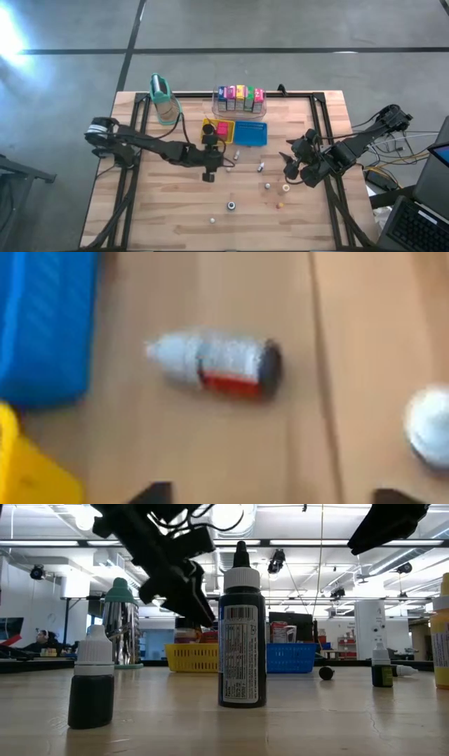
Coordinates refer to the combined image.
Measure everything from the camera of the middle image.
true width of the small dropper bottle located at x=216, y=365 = 2 centimeters
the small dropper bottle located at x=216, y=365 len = 5 centimeters
